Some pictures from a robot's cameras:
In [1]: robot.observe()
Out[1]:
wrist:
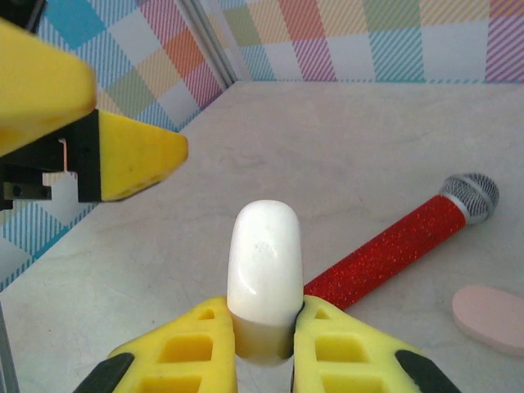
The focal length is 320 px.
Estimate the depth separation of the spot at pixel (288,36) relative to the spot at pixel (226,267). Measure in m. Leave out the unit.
0.241
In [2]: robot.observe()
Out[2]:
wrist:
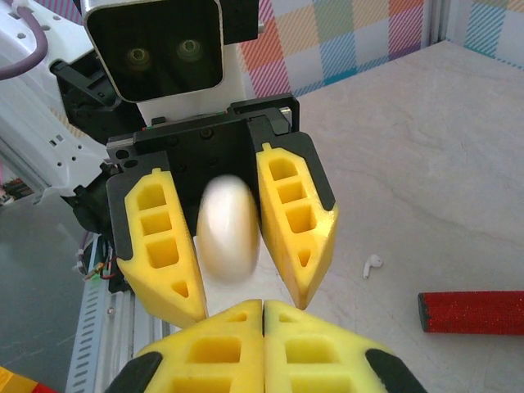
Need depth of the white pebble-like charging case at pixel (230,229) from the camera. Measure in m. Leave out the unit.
0.123
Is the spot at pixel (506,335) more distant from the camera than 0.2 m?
Yes
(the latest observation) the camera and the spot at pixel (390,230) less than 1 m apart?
Yes
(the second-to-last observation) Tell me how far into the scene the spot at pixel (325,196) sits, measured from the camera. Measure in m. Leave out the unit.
0.432
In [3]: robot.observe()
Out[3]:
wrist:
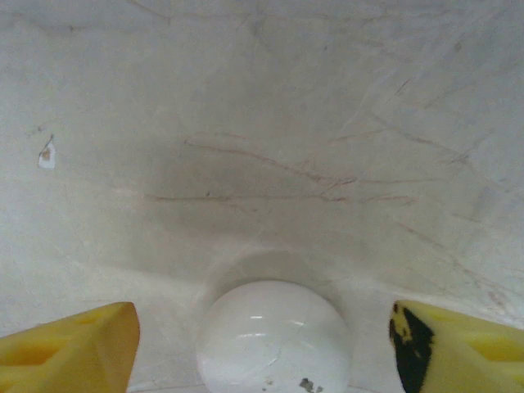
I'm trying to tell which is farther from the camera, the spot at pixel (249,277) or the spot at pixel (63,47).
spot at pixel (249,277)
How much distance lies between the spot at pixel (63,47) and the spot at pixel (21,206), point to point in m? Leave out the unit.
0.054
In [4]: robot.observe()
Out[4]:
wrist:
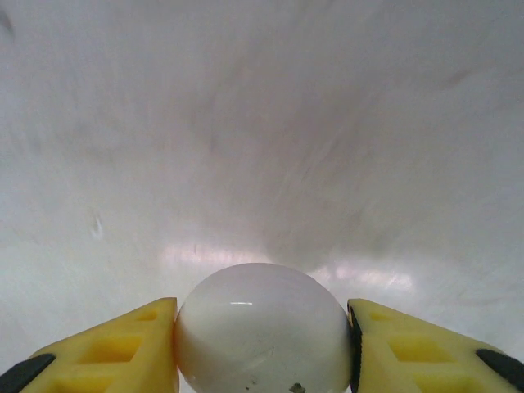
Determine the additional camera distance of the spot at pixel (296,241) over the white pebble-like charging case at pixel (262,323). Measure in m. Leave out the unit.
0.058
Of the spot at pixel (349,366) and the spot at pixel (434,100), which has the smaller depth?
spot at pixel (349,366)
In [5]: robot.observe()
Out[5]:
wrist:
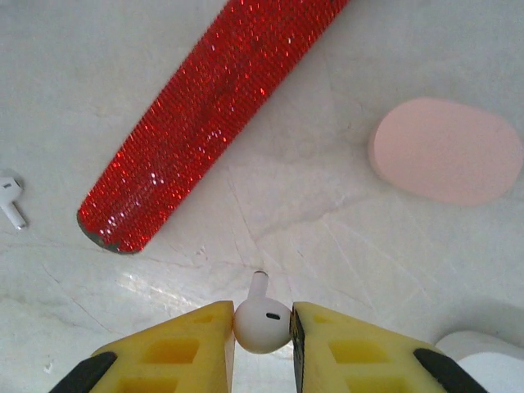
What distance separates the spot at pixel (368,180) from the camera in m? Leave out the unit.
0.163
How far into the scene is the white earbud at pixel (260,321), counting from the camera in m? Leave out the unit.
0.086
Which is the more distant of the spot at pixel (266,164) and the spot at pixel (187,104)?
spot at pixel (266,164)
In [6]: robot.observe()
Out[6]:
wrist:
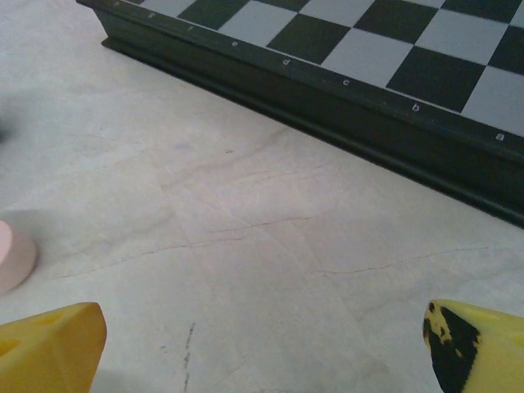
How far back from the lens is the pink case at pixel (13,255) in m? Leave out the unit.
0.172
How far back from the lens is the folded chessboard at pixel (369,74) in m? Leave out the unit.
0.179
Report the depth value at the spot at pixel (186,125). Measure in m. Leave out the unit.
0.234
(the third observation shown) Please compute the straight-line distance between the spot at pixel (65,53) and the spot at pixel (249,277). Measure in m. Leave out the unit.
0.084
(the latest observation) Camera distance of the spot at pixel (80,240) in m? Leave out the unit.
0.196
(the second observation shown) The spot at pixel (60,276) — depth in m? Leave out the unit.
0.542
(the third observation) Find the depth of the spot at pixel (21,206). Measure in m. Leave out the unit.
0.105
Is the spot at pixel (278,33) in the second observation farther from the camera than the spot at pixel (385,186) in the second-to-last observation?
Yes
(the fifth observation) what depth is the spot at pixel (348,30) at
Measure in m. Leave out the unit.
0.157
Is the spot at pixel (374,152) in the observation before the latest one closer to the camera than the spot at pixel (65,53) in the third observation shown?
No
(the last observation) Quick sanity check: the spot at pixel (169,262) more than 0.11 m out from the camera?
Yes
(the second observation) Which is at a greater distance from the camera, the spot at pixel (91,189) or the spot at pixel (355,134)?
spot at pixel (355,134)
